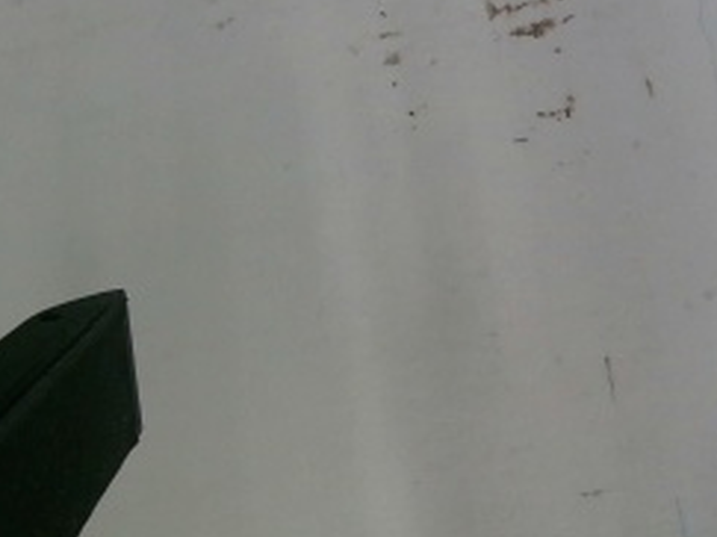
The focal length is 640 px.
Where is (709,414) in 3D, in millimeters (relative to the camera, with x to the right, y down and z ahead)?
(119, 50, 213)

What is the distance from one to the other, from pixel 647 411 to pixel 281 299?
13.3 centimetres

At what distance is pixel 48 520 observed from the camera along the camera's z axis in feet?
0.243

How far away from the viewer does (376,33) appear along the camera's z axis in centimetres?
24.6

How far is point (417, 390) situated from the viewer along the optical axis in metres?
0.224

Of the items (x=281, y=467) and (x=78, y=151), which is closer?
(x=281, y=467)

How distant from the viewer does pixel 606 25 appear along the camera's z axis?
9.37 inches

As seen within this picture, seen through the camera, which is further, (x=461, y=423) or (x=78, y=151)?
(x=78, y=151)

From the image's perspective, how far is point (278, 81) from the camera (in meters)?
0.247

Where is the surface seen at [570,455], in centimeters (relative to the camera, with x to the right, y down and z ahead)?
(7.2, 6.4, 21.5)

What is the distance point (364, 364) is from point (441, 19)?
13.3 cm

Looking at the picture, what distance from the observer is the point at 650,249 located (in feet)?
0.734

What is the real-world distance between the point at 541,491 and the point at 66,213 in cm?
20.1

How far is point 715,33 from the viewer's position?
234 mm

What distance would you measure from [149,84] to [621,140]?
18.0 centimetres

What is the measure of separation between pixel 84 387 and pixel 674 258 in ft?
0.668

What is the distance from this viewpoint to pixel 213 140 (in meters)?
0.245

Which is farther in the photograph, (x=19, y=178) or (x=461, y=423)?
(x=19, y=178)

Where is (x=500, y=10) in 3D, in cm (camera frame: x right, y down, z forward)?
(5.4, -9.8, 24.3)

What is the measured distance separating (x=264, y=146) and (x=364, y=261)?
5.8 cm

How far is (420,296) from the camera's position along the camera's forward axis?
0.229 metres
